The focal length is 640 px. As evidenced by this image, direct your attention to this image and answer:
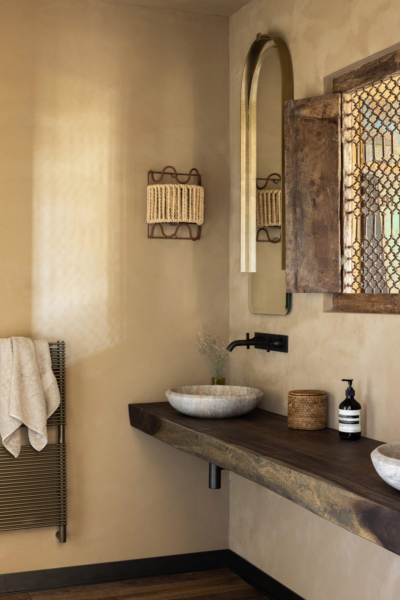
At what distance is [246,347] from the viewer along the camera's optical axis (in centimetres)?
309

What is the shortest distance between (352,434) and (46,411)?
1378 mm

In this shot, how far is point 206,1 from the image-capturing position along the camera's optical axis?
10.1ft

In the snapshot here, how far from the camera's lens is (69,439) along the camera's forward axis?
2963 millimetres

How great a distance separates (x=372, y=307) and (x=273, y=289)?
27.0 inches

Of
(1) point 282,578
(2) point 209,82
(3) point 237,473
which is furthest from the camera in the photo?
(2) point 209,82

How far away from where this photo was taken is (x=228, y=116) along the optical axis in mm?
3297

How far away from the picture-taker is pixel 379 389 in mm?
2178

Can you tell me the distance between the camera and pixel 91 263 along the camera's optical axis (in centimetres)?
301

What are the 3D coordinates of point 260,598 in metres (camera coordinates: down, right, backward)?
(1.31, 0.27, -2.81)

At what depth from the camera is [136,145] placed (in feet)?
10.2

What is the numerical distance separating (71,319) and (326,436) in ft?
4.39

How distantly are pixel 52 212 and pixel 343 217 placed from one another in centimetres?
135

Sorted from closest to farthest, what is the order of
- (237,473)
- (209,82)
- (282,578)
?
1. (237,473)
2. (282,578)
3. (209,82)

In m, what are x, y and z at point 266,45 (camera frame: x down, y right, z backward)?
(-1.13, 0.30, -2.82)

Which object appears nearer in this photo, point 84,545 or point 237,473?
point 237,473

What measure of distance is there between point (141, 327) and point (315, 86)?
53.6 inches

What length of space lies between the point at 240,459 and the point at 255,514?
1075mm

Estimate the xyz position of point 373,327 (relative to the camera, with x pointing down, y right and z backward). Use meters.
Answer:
(0.10, 0.60, -2.21)

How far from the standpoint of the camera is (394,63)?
2111mm

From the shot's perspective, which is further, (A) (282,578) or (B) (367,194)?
(A) (282,578)

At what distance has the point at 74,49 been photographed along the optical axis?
2.98m
